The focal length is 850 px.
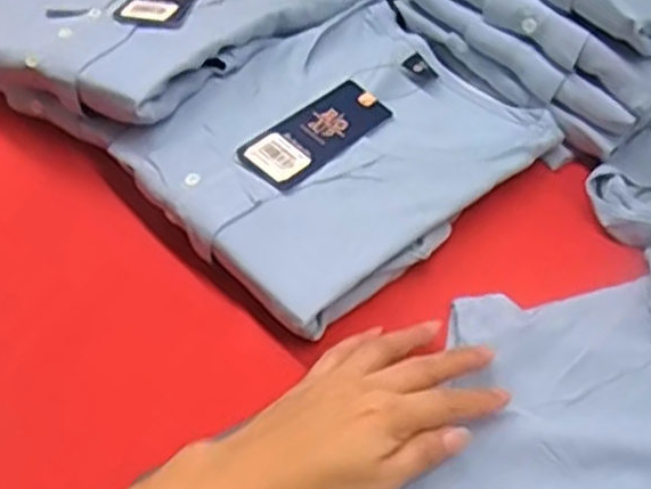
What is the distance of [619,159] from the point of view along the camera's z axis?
0.609 metres

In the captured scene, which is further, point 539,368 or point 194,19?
point 194,19

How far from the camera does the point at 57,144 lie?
664mm

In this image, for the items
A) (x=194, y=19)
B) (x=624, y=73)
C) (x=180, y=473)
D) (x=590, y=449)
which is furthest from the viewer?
(x=194, y=19)

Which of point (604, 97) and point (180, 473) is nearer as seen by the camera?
point (180, 473)

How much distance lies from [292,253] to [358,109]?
0.477ft

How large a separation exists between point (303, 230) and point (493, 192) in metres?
0.148

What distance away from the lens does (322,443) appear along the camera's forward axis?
1.356ft

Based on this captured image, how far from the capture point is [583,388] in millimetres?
490

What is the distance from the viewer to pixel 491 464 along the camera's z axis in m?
0.451

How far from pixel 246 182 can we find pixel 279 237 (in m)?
0.048

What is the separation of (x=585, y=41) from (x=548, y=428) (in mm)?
260

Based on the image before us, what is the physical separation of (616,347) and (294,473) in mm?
223

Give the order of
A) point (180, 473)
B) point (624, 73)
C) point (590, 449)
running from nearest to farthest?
point (180, 473) → point (590, 449) → point (624, 73)

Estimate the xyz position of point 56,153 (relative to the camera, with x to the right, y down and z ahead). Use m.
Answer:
(-0.206, -0.070, 0.658)

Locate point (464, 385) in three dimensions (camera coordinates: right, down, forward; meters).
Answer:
(0.077, 0.078, 0.472)

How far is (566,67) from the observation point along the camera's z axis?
1.906 ft

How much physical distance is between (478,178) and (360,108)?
0.102 m

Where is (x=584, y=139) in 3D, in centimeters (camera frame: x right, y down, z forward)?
(18.6, -7.5, 60.8)

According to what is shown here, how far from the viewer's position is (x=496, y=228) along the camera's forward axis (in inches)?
22.96

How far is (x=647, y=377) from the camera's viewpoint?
19.50 inches

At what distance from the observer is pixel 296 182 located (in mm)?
560

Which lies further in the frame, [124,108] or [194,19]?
[194,19]
